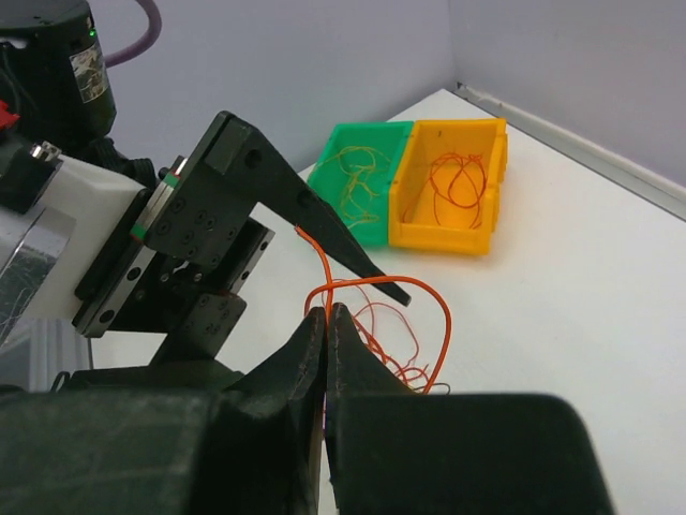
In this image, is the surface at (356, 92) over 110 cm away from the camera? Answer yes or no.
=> No
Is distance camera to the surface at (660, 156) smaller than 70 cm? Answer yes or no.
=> Yes
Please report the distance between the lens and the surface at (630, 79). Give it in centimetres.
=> 47.8 cm
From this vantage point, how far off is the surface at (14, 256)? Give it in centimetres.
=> 12.0 cm
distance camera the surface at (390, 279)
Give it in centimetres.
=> 21.2 cm
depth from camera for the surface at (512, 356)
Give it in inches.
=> 16.7 in
